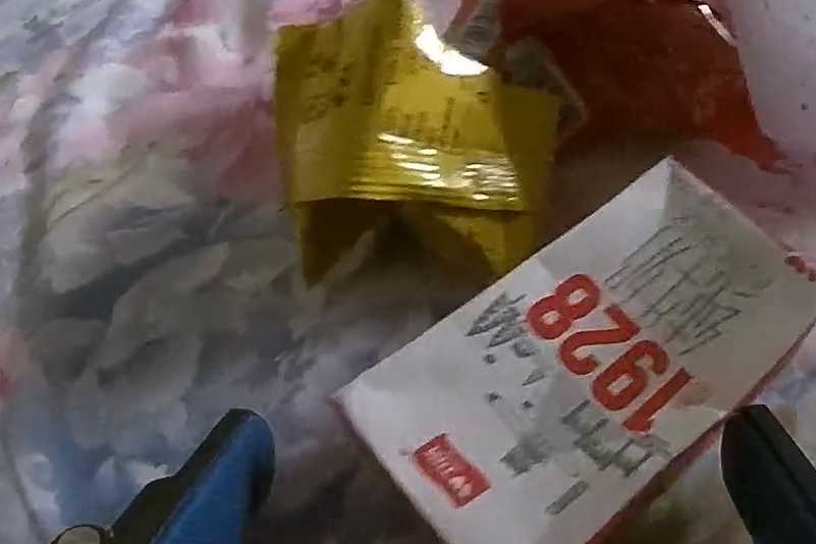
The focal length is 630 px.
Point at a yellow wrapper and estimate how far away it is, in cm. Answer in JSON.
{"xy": [400, 124], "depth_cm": 11.9}
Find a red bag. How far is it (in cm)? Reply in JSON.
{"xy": [614, 2], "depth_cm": 13.2}
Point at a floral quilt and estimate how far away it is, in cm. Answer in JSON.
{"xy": [13, 287], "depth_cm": 15.4}
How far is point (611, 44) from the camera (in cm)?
13.8
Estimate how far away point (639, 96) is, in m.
0.14
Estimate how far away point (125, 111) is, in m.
0.20
